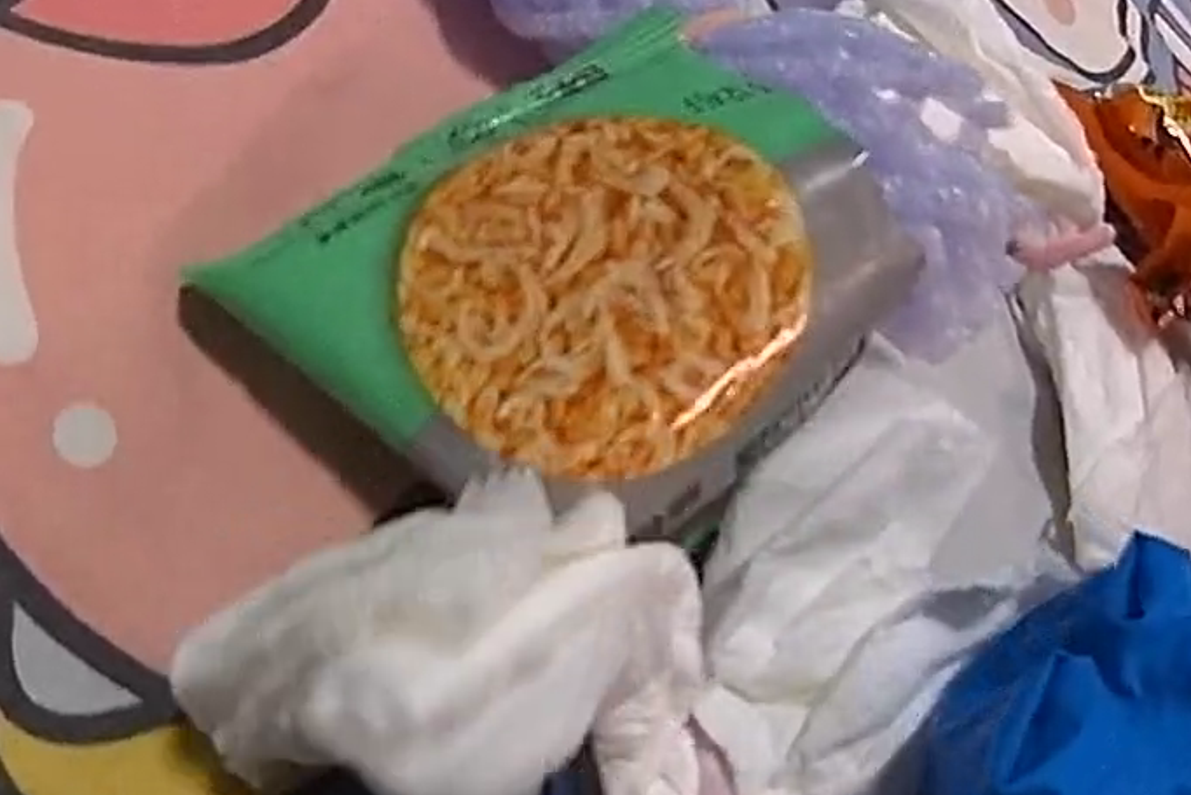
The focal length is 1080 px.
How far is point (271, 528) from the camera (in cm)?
13.6
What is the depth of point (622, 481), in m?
0.120
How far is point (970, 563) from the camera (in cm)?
17.9
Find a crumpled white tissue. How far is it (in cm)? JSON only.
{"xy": [439, 664], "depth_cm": 10.6}
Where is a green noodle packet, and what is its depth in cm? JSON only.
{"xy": [561, 262], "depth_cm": 12.5}
